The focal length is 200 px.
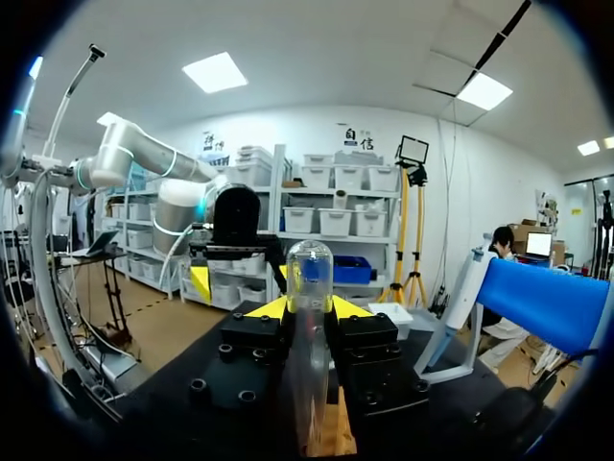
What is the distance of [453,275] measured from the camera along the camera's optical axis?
6.911 feet

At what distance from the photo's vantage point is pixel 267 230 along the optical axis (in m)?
2.001

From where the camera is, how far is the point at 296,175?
2.378 metres

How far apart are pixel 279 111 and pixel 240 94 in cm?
60.1

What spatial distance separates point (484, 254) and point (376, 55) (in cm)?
204.0

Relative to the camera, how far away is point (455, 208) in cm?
213.1

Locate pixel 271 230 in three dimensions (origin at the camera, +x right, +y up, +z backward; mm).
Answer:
(-373, -63, -1861)

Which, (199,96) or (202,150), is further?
(202,150)

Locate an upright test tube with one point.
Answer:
(308, 274)

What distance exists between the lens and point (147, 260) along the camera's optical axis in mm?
2256

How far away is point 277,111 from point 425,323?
2793 millimetres

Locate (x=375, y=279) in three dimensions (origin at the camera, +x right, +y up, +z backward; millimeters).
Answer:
(621, -527, -1836)

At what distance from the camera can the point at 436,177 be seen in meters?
2.174

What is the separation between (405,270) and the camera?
7.039 ft

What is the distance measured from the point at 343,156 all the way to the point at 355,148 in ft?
0.608

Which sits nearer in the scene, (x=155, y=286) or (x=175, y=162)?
(x=175, y=162)

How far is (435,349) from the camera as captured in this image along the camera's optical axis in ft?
0.750

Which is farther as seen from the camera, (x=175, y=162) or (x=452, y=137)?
(x=452, y=137)
